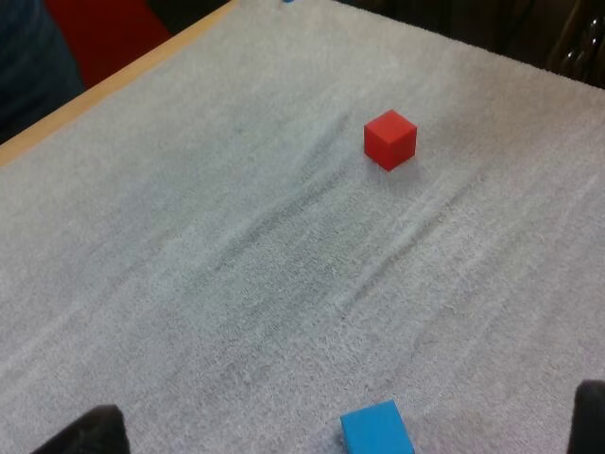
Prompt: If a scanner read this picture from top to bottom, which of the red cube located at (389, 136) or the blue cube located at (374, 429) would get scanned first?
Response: the red cube

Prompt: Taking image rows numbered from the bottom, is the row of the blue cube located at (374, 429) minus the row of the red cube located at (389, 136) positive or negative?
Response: negative

